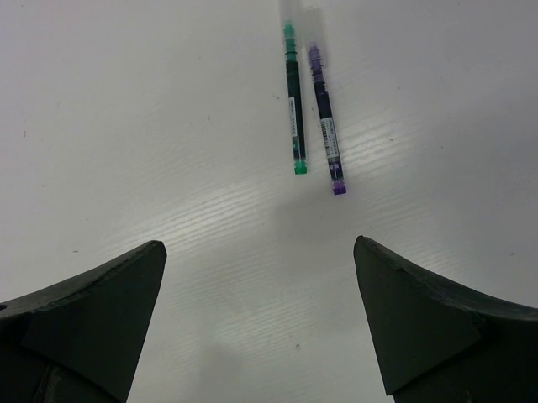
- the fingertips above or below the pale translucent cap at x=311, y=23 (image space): below
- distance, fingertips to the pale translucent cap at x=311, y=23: 19.0 cm
